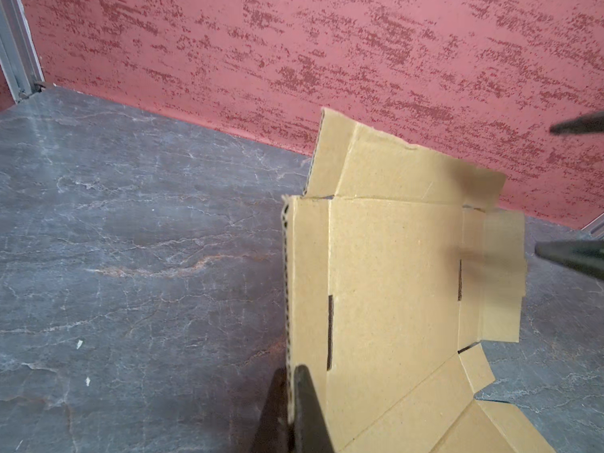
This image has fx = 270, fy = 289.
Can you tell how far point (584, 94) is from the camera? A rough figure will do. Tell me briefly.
Approximately 48 centimetres.
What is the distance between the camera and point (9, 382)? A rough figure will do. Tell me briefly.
Estimated at 17 centimetres.
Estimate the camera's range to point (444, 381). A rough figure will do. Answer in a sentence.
Point (444, 381) sits about 23 centimetres away.
